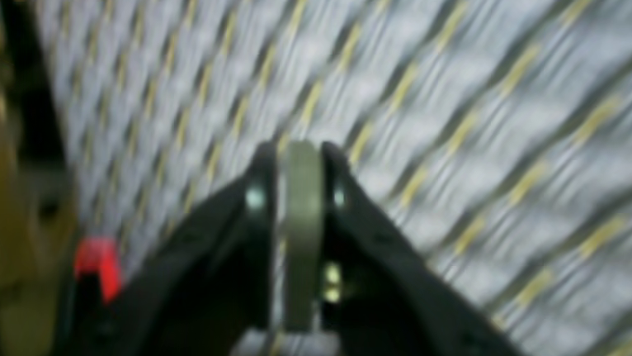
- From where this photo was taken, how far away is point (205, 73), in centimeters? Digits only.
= 21.3
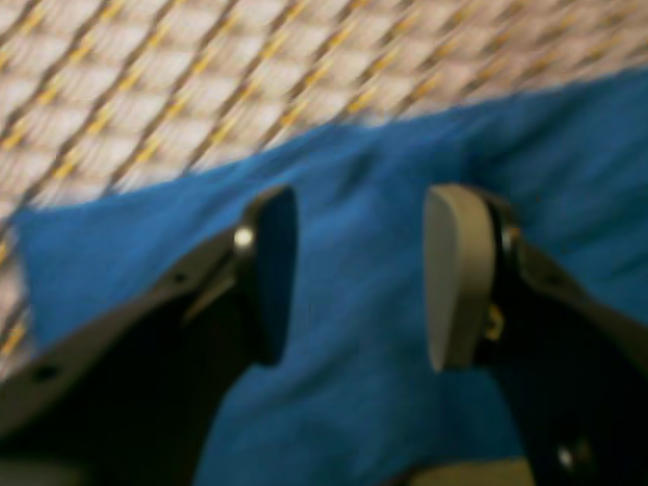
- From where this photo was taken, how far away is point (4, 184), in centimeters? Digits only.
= 21.1
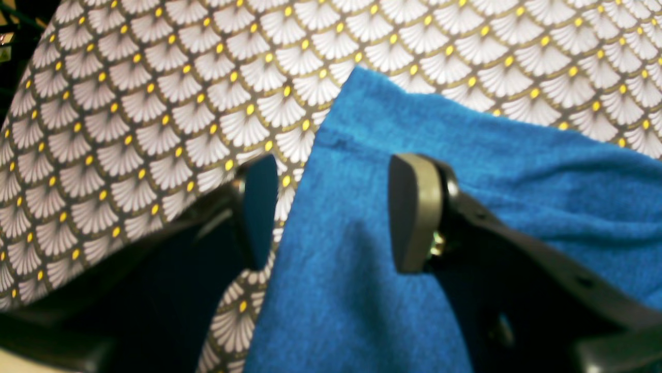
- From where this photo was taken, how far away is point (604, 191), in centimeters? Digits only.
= 16.6
